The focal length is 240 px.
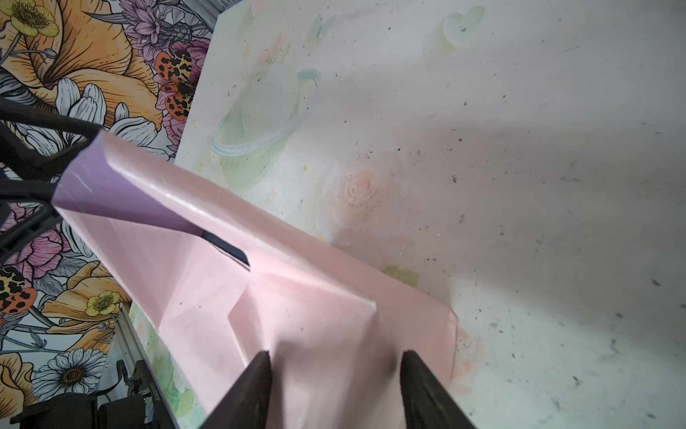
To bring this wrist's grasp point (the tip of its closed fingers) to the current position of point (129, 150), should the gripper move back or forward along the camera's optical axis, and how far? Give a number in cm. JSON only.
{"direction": "back", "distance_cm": 2.1}

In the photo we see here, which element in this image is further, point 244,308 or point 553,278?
point 553,278

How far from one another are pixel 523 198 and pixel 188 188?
0.639 ft

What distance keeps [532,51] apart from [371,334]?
224 mm

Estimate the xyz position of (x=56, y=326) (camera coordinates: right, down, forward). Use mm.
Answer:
(-618, 203, 528)

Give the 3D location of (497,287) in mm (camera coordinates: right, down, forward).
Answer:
(109, 38, 163)

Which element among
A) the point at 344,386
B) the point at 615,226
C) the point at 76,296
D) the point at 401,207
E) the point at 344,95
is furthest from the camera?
the point at 76,296

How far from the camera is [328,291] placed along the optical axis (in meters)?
0.09

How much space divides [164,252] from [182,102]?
632 millimetres

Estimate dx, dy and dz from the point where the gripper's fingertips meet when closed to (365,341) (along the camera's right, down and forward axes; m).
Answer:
(0.010, -0.016, -0.017)

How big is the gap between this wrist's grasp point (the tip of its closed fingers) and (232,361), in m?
0.05

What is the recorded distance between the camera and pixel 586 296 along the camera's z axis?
0.452ft

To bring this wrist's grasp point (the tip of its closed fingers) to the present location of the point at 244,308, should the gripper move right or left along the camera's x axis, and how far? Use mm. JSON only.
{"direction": "left", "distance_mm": 41}

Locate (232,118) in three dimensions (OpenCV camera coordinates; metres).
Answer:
(-0.188, -0.185, 0.434)

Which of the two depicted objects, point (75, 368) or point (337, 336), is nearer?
point (337, 336)

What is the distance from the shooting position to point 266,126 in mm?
364

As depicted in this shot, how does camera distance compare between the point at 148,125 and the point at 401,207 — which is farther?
the point at 148,125

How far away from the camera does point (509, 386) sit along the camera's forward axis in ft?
0.49

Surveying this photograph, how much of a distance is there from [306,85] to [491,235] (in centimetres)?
28.5

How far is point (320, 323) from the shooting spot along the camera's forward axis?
84 millimetres

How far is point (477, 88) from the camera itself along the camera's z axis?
0.19m

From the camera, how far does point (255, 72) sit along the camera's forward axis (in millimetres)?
413

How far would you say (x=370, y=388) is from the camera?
0.08 meters

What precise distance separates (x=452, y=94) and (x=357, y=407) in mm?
225

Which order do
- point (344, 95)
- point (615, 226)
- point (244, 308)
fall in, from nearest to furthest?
point (244, 308), point (615, 226), point (344, 95)

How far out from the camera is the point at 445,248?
186 mm

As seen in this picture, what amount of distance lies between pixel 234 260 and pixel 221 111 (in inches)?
17.54
